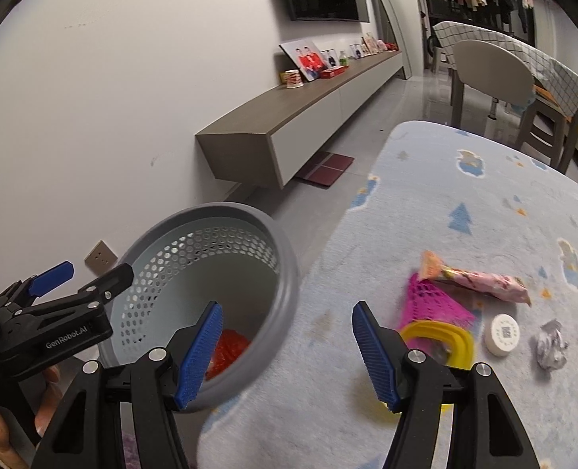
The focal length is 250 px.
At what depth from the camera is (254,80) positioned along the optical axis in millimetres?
908

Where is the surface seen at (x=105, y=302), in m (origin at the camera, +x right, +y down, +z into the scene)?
(-0.116, 0.041, 0.117)

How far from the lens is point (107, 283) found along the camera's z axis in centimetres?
12.7

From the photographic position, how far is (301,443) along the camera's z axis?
13.5cm

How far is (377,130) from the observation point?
1.34m

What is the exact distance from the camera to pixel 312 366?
17.8cm

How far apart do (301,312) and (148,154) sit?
0.70m

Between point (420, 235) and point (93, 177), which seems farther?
point (93, 177)

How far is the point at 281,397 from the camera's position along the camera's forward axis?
0.538ft

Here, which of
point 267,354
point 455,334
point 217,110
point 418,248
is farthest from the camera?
point 217,110

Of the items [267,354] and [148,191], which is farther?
[148,191]

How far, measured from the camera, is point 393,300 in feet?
0.67

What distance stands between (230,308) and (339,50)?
1481 mm

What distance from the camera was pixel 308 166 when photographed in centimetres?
114.8

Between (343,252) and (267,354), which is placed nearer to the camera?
(267,354)

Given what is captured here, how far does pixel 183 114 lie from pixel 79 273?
2.002 feet

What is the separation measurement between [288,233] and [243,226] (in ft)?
1.91

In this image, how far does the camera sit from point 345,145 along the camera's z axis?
1.25m

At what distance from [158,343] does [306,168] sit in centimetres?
99.3

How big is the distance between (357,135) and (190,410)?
146.0 centimetres

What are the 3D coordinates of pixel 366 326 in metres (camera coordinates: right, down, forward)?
(0.033, 0.039, 0.096)

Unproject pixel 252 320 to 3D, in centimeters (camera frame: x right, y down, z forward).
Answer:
(-7.3, 16.9, 45.7)

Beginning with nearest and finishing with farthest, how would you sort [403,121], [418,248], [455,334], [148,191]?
1. [455,334]
2. [418,248]
3. [148,191]
4. [403,121]
